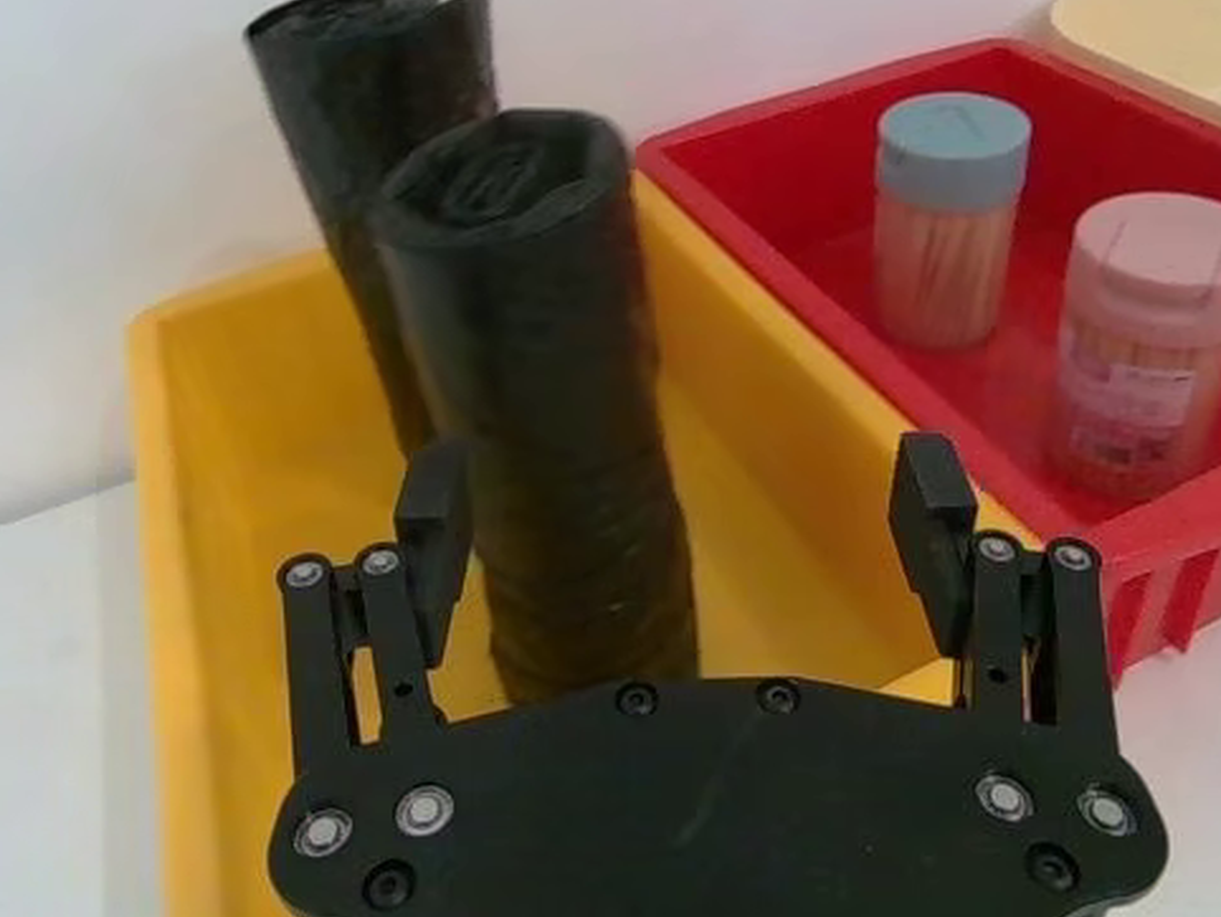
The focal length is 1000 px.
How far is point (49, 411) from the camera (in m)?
0.355
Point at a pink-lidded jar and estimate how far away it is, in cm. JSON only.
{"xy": [1171, 267], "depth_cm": 26.2}
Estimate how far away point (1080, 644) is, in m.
0.134
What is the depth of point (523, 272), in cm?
15.6
